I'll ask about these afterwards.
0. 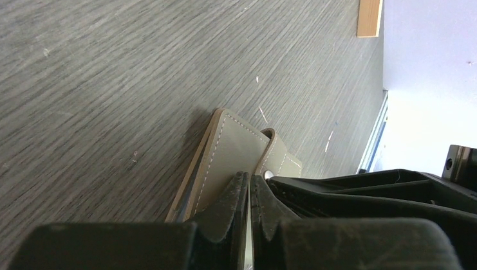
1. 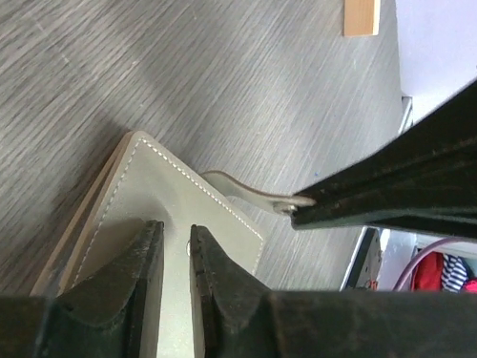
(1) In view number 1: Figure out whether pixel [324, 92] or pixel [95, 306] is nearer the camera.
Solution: Pixel [95, 306].
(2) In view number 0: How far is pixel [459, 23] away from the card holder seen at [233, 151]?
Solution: 50.0 centimetres.
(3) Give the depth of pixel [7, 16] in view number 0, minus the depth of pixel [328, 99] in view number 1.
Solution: -25.5 centimetres.
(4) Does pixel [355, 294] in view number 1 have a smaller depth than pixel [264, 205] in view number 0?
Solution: Yep.
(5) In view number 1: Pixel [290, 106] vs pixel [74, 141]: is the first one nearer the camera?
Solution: Nope.
